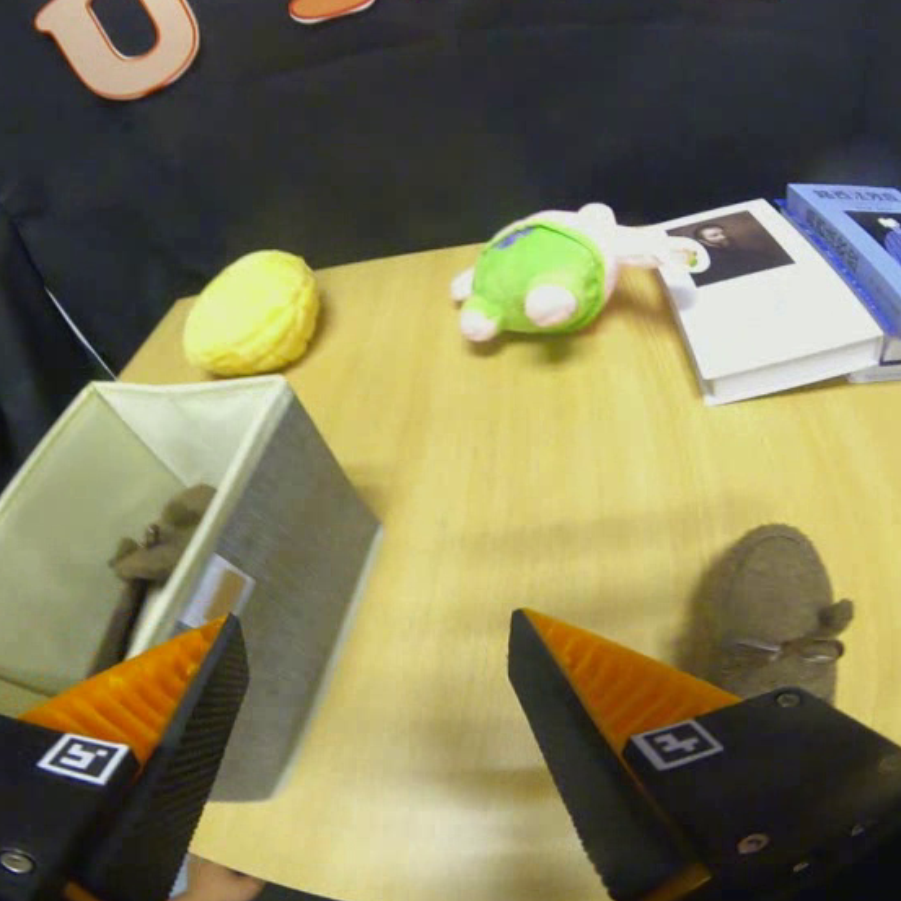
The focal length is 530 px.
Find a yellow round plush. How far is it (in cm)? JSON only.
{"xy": [251, 313], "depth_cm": 52.7}
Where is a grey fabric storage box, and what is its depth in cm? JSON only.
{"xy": [292, 512], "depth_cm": 26.2}
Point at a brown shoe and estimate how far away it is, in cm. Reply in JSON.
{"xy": [153, 561], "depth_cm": 36.2}
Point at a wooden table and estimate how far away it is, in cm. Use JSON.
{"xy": [553, 479], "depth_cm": 36.5}
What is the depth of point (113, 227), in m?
0.81
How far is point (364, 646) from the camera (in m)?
0.31
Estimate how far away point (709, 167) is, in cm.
53.5
